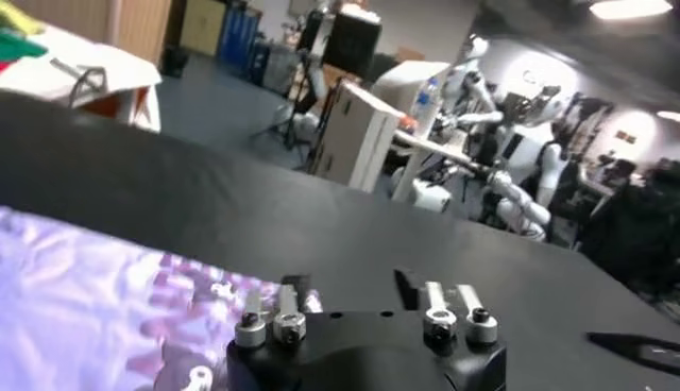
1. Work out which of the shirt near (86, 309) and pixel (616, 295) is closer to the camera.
It's the shirt near (86, 309).
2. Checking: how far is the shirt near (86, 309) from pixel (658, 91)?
They're about 6.76 m apart.
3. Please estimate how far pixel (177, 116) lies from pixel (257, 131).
Straight line: 0.77 m.
